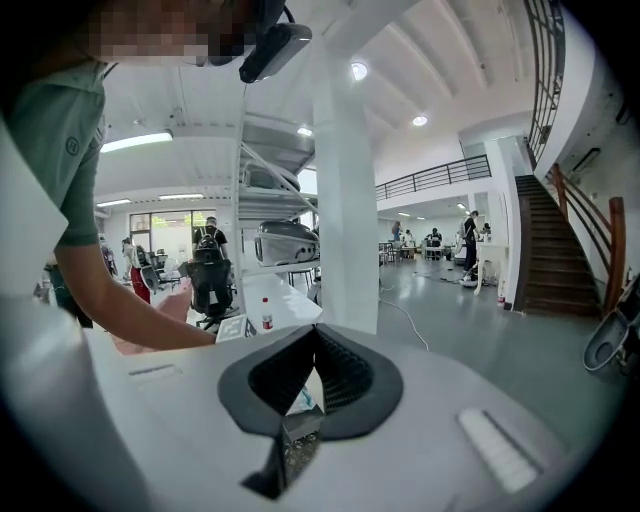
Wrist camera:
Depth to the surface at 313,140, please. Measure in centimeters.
About 98.3 centimeters from the camera.
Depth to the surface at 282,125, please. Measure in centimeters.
About 79.1 centimeters from the camera.
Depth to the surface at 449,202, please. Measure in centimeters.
About 452.6 centimeters from the camera.
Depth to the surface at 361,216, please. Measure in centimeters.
About 61.4 centimeters from the camera.
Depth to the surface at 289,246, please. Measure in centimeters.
About 81.1 centimeters from the camera.
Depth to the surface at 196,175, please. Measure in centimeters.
About 300.1 centimeters from the camera.
